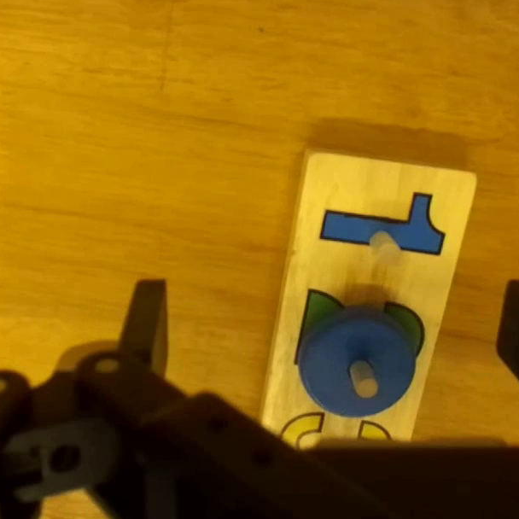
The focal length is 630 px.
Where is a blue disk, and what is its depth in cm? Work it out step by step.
Location: (332, 371)
Endpoints: (314, 400), (397, 324)
Size in the image = √((397 - 314)² + (400 - 324)²) = 113 px
True size ≈ 3.9 cm
Distance = focal length × true size / size in the image = 630 × 3.9 / 113 = 21.7 cm
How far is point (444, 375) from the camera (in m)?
0.229
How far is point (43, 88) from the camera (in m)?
0.201
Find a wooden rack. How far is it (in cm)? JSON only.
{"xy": [360, 178], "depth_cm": 20.3}
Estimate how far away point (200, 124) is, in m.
0.203
